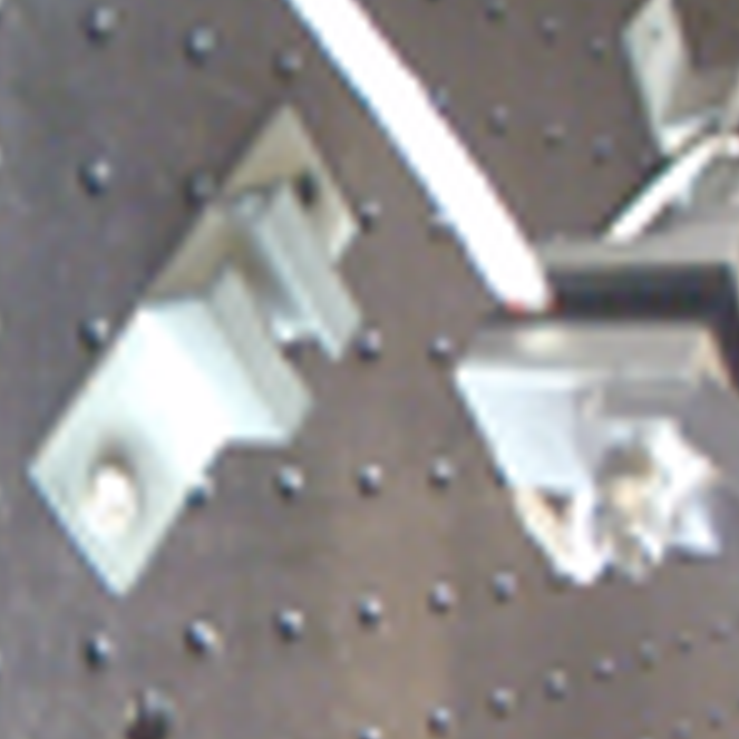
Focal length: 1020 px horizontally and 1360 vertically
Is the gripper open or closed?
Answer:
Can't tell, no gripper clearly visible
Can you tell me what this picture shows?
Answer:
A blurry close-up shows pale metal brackets on a dark surface dotted with rows of small holes, with a white rod-like or cable-like piece running down from the top.
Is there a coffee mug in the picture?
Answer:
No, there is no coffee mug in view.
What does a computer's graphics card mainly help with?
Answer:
Producing images for the screen
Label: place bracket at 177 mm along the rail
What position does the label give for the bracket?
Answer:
177 mm
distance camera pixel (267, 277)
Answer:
About 215 mm.
